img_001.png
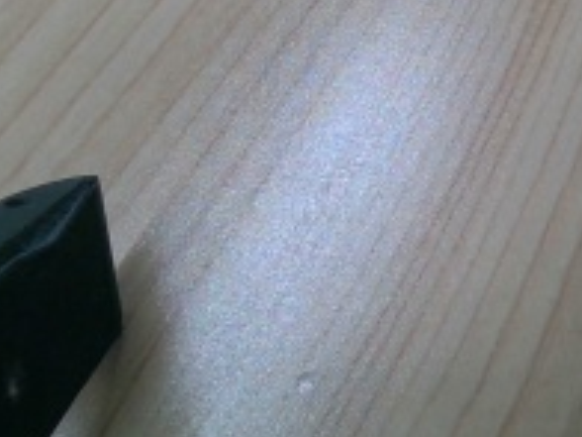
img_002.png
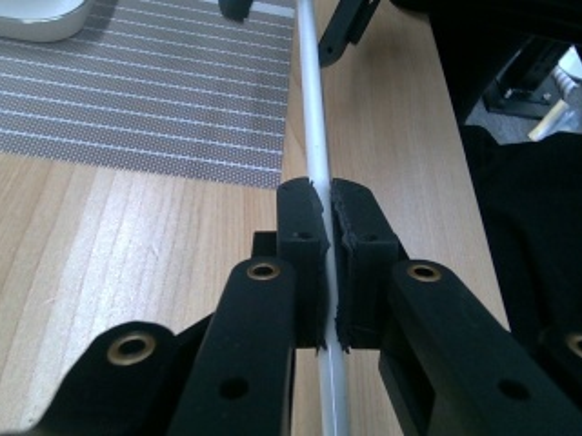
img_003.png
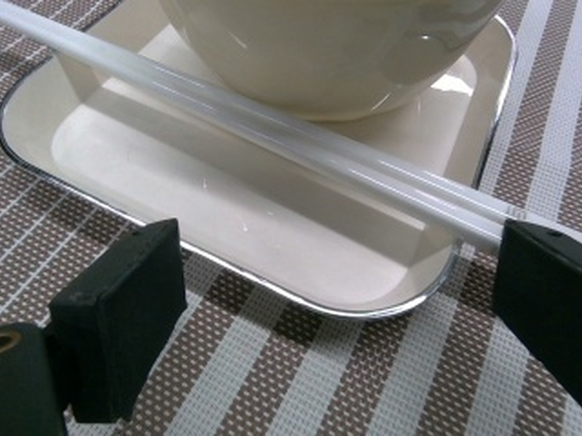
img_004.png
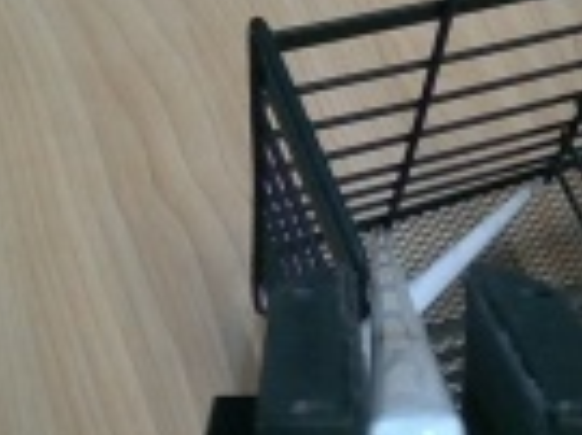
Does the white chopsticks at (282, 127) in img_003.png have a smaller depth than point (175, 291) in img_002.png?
Yes.
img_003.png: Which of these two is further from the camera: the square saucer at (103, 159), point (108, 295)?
The square saucer at (103, 159).
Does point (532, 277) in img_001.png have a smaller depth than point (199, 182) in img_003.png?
Yes.
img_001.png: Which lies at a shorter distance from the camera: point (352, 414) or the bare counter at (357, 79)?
Point (352, 414).
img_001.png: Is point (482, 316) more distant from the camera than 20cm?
No.
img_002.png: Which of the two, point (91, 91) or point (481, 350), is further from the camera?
Point (91, 91).
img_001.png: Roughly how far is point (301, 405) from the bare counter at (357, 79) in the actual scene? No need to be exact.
~5cm.
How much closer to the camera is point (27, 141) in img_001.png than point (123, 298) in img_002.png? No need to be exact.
5cm.
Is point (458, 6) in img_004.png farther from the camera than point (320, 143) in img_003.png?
Yes.
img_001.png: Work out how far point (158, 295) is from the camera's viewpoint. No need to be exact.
~10cm.
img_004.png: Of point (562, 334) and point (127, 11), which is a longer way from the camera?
Point (127, 11).
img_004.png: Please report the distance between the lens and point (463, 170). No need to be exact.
~36cm.
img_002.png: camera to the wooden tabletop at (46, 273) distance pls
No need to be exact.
~17cm.
